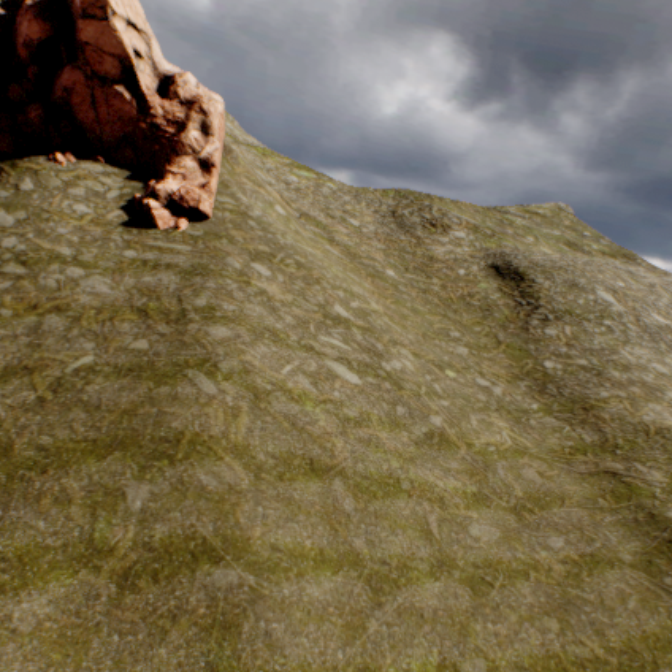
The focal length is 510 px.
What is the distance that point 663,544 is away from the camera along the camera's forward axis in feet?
50.9

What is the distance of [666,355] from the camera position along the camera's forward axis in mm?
30848

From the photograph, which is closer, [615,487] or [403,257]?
[615,487]

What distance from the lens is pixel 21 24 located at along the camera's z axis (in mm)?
27412

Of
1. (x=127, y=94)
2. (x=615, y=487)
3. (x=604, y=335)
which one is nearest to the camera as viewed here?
(x=615, y=487)

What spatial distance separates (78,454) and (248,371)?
5.71m

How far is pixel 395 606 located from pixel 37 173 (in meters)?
24.1

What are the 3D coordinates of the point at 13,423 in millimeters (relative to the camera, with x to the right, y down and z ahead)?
(-8752, 2500, 14571)

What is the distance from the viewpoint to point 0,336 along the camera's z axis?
17322mm

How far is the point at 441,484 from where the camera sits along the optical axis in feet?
55.5

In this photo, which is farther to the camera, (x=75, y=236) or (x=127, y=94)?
(x=127, y=94)

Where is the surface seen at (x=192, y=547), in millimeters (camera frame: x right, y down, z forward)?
(-3450, 5166, 12115)

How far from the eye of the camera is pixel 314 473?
50.1 ft

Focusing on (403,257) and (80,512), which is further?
(403,257)

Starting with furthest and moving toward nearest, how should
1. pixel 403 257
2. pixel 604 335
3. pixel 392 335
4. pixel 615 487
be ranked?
pixel 403 257, pixel 604 335, pixel 392 335, pixel 615 487

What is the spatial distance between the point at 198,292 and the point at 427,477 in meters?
11.2

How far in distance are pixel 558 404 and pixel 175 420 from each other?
17895 millimetres

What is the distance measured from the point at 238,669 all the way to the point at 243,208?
893 inches

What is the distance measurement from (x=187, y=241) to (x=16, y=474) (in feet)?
42.4

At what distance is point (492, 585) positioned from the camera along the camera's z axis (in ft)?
44.4

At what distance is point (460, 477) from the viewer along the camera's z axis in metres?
17.8

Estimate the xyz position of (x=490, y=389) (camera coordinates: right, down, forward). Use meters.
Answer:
(7.75, 2.67, 24.50)

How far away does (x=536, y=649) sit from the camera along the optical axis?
39.2 ft
